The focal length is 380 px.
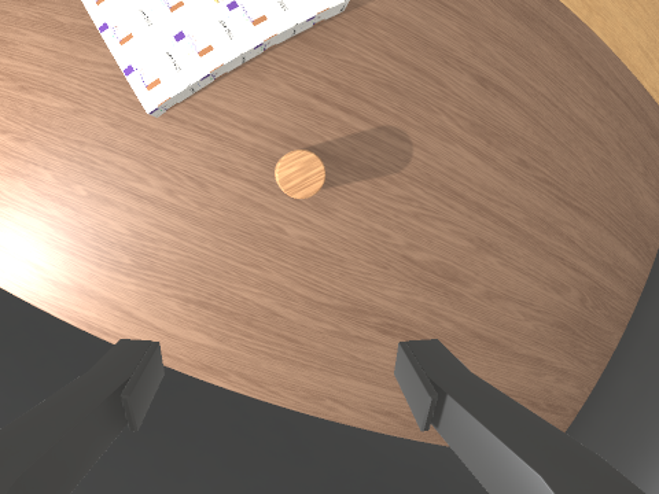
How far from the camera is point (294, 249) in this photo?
413mm

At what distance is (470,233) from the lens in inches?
17.55

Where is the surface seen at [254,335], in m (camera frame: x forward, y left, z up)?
(0.426, 0.085, -0.103)

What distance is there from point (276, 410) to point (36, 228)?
0.466m

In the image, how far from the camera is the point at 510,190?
1.456 feet

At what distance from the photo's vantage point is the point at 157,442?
0.401m

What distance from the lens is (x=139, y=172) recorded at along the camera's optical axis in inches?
14.39

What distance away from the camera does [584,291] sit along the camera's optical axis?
1.655 feet

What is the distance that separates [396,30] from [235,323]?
0.381 metres

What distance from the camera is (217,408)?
0.533m

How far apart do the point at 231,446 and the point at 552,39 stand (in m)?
0.716

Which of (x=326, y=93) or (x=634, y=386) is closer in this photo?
(x=326, y=93)

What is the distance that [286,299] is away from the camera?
0.423m

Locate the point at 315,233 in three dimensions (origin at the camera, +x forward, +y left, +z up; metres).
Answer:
(0.413, 0.016, 0.014)

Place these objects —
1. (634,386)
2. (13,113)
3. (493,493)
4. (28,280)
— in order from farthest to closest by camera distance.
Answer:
(634,386)
(28,280)
(13,113)
(493,493)

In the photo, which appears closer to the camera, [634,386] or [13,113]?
[13,113]

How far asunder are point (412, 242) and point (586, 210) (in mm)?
292
